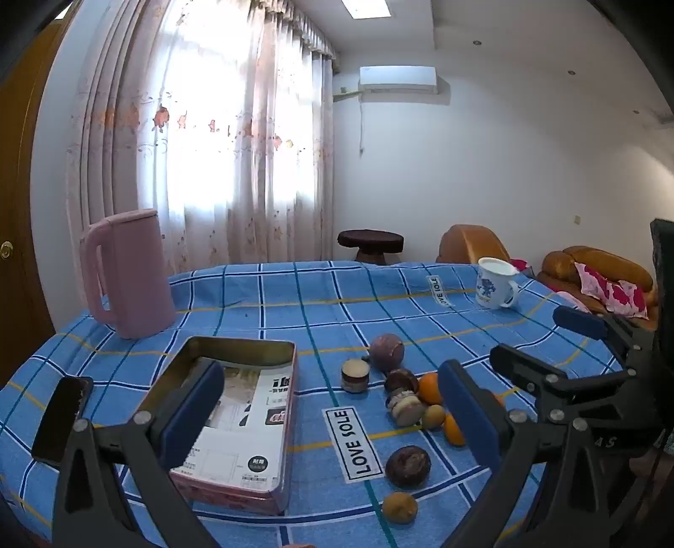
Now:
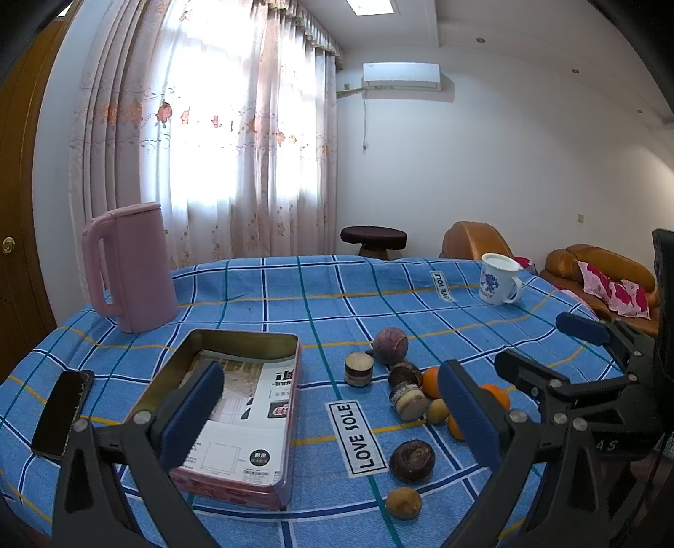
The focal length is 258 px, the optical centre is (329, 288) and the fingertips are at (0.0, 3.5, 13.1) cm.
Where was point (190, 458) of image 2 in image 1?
[189, 463]
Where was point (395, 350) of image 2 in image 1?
[391, 356]
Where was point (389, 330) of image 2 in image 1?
[385, 336]
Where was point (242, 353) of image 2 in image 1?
[240, 359]
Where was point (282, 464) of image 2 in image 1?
[279, 470]
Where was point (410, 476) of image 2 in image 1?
[406, 481]
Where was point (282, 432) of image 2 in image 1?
[279, 439]
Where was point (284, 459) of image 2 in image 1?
[282, 465]
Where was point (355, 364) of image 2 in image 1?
[351, 371]
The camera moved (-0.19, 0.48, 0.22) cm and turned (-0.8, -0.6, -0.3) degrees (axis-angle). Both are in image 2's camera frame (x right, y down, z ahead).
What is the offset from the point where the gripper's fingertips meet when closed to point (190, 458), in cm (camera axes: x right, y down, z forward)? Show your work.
In image 1: (189, 463)
Lens distortion: too large to triangulate
Estimated depth ≈ 17.5 cm
Right of the camera ≈ -12.9 cm
Down from the camera ≈ 15.8 cm
From the fingertips = (right, down, depth) − fingertips = (-12.9, 15.8, 17.5) − (0.0, 3.5, 13.1) = (-12.9, 12.3, 4.4) cm
If I closed now, would that point be between the fingertips? no
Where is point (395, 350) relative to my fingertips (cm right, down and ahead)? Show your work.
In image 1: (391, 356)
Lens distortion: small
Corrected for the turn = (391, 356) rotated by (0.8, 0.6, 0.3) degrees = (393, 353)
Disparity in y = 353 − 350 = 3 px, too small to triangulate
Estimated depth ≈ 30.6 cm
Right of the camera ≈ 8.2 cm
Down from the camera ≈ 7.6 cm
From the fingertips = (right, down, depth) − fingertips = (8.2, 7.6, 30.6) − (0.0, 3.5, 13.1) = (8.2, 4.1, 17.5) cm
If I closed now, would that point be between the fingertips? no
